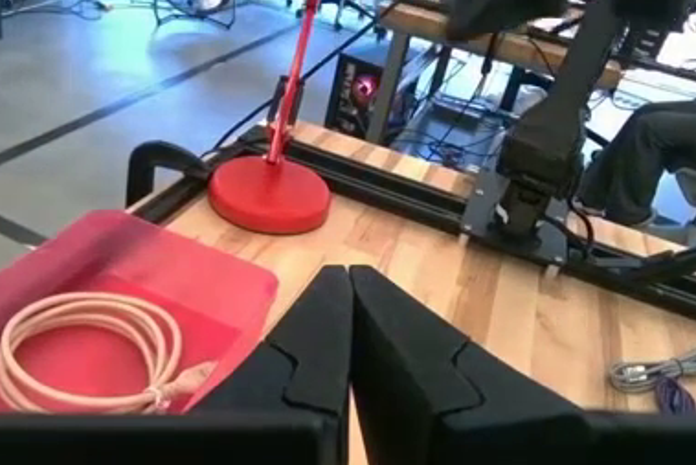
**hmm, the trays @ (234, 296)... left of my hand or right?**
Left.

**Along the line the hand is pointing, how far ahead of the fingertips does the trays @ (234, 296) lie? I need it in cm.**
Approximately 36.4cm.

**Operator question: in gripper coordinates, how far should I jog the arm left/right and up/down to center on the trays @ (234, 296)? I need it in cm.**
6.6cm to the left / 20.8cm down.

